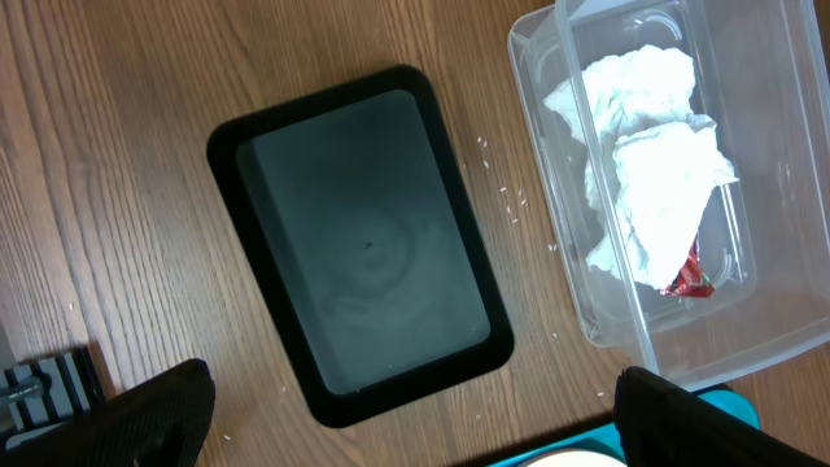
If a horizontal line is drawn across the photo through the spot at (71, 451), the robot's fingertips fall above it.
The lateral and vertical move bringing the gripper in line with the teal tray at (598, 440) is 7 inches to the right and 12 inches down.
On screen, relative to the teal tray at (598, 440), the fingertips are higher.
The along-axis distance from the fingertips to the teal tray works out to 9 inches.
